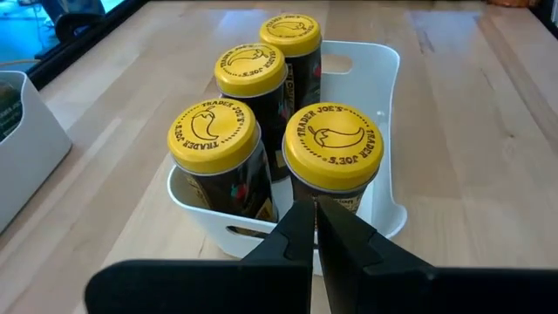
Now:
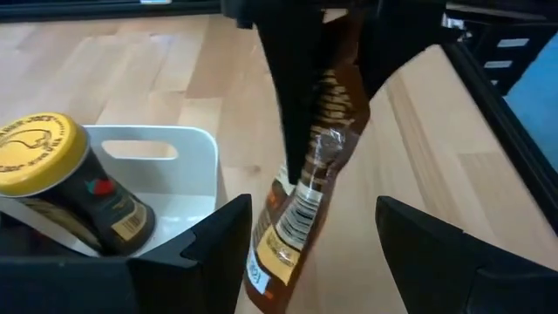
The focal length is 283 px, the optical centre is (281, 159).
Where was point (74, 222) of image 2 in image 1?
[291, 95]
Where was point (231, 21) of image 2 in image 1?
[348, 5]
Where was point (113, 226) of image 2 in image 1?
hidden
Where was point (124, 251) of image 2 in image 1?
hidden
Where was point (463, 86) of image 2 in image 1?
out of view
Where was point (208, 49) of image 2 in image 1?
[332, 23]
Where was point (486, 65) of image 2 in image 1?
out of view
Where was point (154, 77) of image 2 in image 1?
hidden
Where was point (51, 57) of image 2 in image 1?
[205, 23]
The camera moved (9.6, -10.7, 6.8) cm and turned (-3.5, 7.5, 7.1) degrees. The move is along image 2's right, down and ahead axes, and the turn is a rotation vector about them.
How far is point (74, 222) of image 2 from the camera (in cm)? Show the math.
Match in image 1: (291, 95)
Lens distortion: small
With the camera's turn undone = (291, 95) rotated by (3.5, -7.5, -7.1) degrees = (245, 78)
Parallax in x = 245 − 74 = 171 px
Pixels from centre = 245 − 281 = -36 px
Depth = (focal length × move right − pixels from centre × move ahead) / parallax = (283 × 9.6 − (-36) × 6.8) / 171 = (2716.8 − (-244.8)) / 171 = 2961.6 / 171 = 17.3 cm
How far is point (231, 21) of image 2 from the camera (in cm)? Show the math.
Match in image 1: (348, 5)
Lens distortion: small
With the camera's turn undone = (348, 5) rotated by (3.5, -7.5, -7.1) degrees = (291, -20)
Parallax in x = 291 − 231 = 60 px
Pixels from centre = 291 − 281 = 10 px
Depth = (focal length × move right − pixels from centre × move ahead) / parallax = (283 × 9.6 − 10 × 6.8) / 60 = (2716.8 − 68) / 60 = 2648.8 / 60 = 44.1 cm
